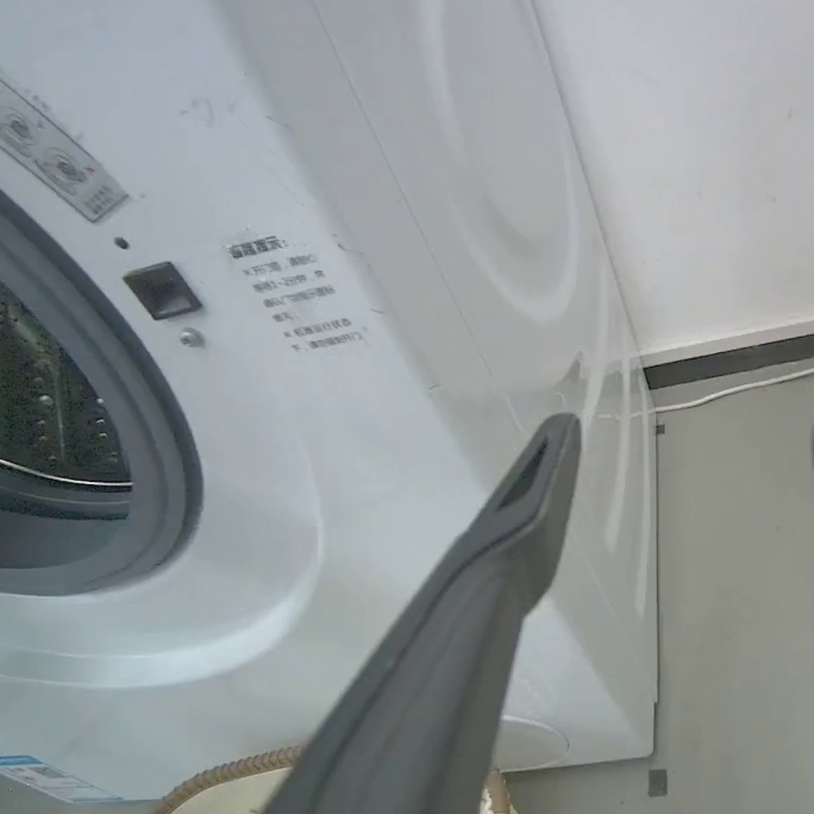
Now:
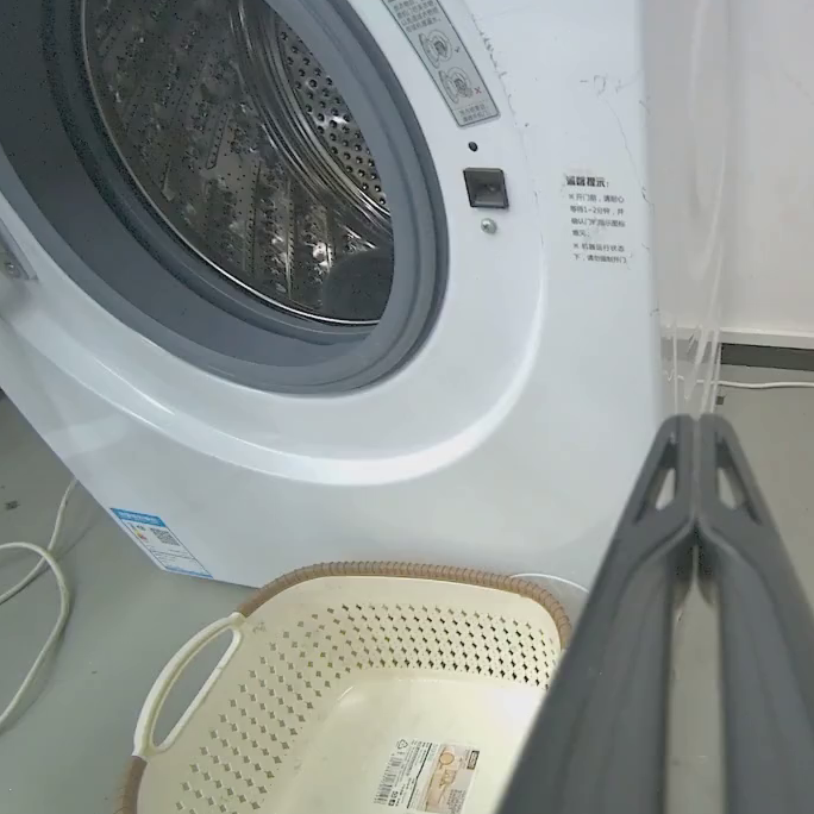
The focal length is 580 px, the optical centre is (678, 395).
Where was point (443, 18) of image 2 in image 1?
[3, 89]
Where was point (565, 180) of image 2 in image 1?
[230, 253]
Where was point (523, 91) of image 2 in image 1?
[115, 150]
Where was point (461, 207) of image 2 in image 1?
[148, 324]
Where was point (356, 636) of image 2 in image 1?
out of view
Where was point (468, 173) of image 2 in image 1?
[131, 278]
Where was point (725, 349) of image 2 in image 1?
[648, 373]
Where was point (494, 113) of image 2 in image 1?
[122, 193]
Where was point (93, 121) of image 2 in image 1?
out of view
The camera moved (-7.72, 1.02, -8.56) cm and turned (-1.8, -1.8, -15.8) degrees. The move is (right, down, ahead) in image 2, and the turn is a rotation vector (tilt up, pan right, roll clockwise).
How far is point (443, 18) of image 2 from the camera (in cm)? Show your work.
Match in image 1: (3, 89)
Lens distortion: too large to triangulate
Estimated depth ≈ 27.5 cm
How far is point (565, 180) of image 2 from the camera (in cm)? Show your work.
Match in image 1: (230, 253)
Lens distortion: small
With the camera's turn undone = (230, 253) rotated by (1.8, 1.8, 15.8) degrees = (310, 124)
Shift in x = 310 - 565 = -255 px
Pixels from centre = 310 - 678 = -368 px
Depth = (focal length · move right - pixels from centre · move ahead) / shift = (580 · (-7.72) - (-368) · (-8.56)) / (-255) = (-4477.6 - 3150.08) / (-255) = -7627.68 / (-255) = 29.9 cm
